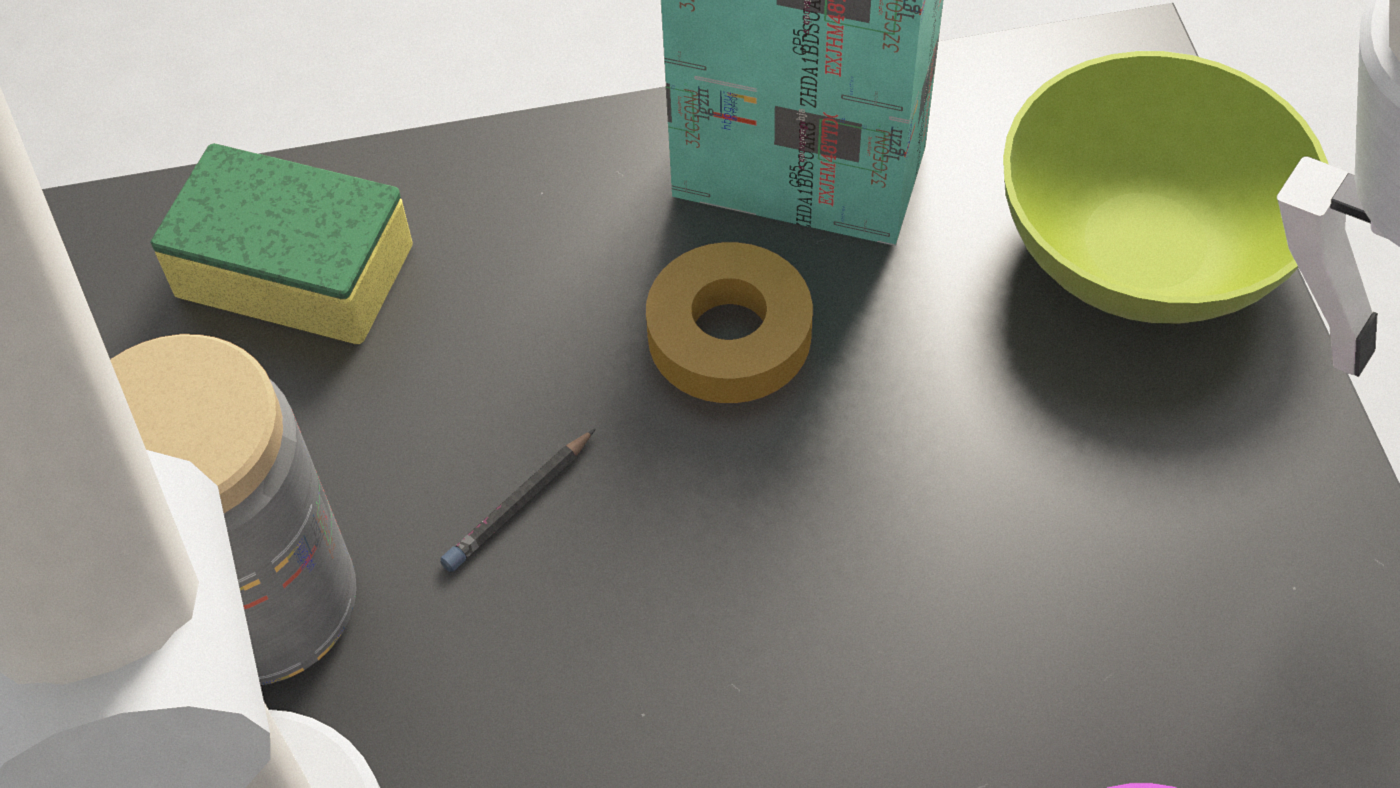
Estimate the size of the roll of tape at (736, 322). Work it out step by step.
Physical span ~ 6.9 cm
Edge pixels: (646, 322), (811, 322)
Apparent span = 811 - 646 = 165 px
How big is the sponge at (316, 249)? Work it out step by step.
Physical span ~ 10.0 cm
Edge pixels: (168, 211), (398, 271)
Apparent span = sqrt((398 - 168)**2 + (271 - 211)**2) = 238 px
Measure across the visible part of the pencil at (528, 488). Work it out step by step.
Physical span ~ 8.5 cm
Edge pixels: (444, 567), (592, 429)
Apparent span = sqrt((592 - 444)**2 + (567 - 429)**2) = 202 px
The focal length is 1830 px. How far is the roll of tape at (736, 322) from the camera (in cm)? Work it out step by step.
Depth = focal length * physical span / apparent span = 1830 * 6.9 / 165 = 76.5 cm
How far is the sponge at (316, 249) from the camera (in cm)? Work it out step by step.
Depth = focal length * physical span / apparent span = 1830 * 10.0 / 238 = 76.9 cm
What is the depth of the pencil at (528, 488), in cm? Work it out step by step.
Depth = focal length * physical span / apparent span = 1830 * 8.5 / 202 = 77.0 cm
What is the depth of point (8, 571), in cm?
41.0
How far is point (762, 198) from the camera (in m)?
0.810
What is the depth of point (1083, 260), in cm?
79.8
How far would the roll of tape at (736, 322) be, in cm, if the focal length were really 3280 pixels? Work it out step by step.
Depth = focal length * physical span / apparent span = 3280 * 6.9 / 165 = 137.2 cm
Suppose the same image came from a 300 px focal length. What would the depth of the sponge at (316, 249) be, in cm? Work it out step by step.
Depth = focal length * physical span / apparent span = 300 * 10.0 / 238 = 12.6 cm
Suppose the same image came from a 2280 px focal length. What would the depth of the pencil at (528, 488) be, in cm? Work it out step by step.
Depth = focal length * physical span / apparent span = 2280 * 8.5 / 202 = 95.9 cm
